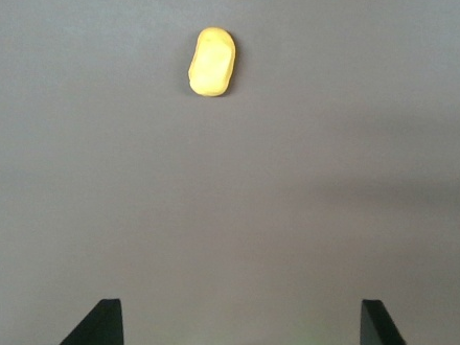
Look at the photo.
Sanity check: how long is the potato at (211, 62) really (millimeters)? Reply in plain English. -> The real-world length of the potato at (211, 62) comes to approximately 94 mm.
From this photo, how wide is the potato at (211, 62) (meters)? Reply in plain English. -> A gripper closing on the potato at (211, 62) needs an opening of about 0.057 m.
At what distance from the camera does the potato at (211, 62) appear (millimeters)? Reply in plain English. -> The camera sees the potato at (211, 62) at a depth of 543 mm.
